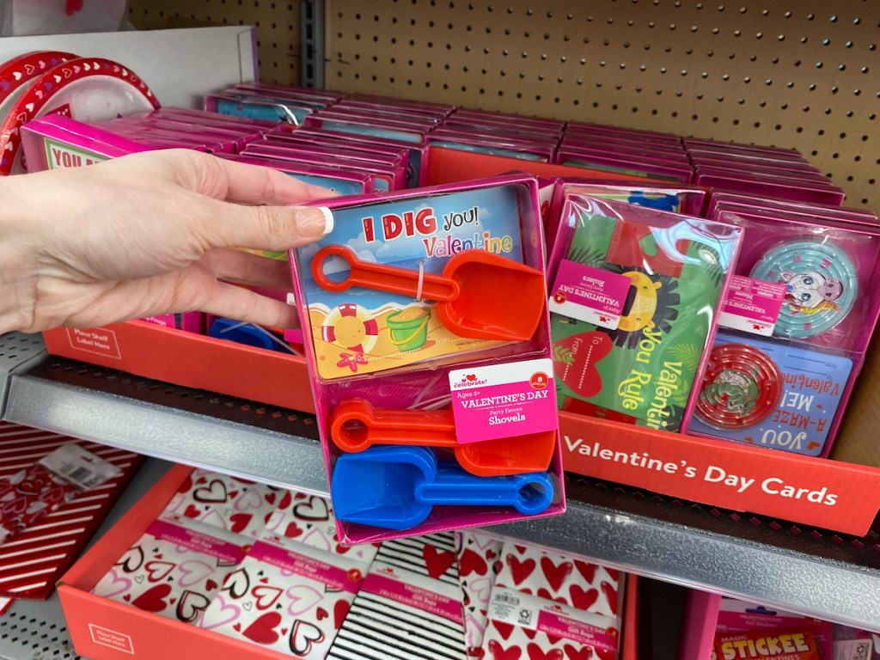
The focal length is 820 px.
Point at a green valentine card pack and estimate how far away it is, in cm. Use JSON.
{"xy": [634, 307], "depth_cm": 47.8}
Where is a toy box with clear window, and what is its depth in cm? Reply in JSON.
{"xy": [432, 359], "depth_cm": 42.2}
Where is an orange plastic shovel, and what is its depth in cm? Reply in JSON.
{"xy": [455, 290], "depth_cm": 41.1}
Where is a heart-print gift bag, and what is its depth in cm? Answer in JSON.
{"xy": [174, 570], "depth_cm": 63.5}
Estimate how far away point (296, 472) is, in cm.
47.3
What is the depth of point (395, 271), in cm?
40.5
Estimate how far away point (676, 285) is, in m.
0.470
